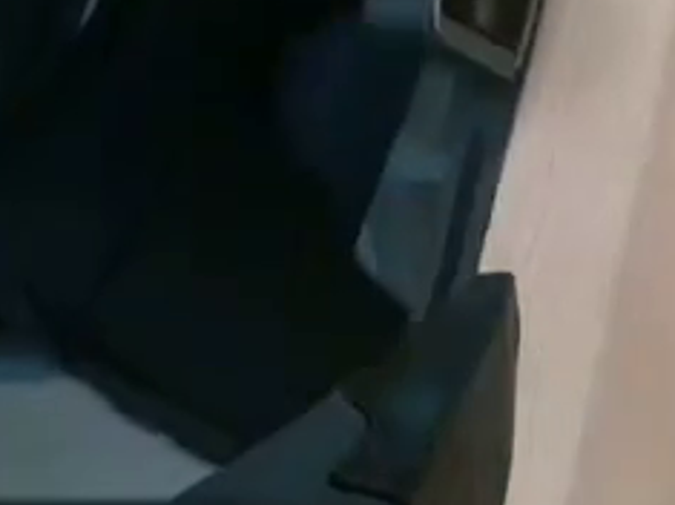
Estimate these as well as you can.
sensor-to-surface at 145,44 distance: 68.1 centimetres
greater camera distance (the surface at 150,357, the surface at 535,420): The surface at 150,357
farther object (the surface at 662,342 | the surface at 245,30): The surface at 245,30
the surface at 18,196 z-depth: 67.3 centimetres
the surface at 119,176 observed depth: 67.3 centimetres
the surface at 119,176 / the surface at 245,30 distance: 14.5 centimetres
Euclidean the surface at 662,342–the surface at 145,44: 51.9 centimetres
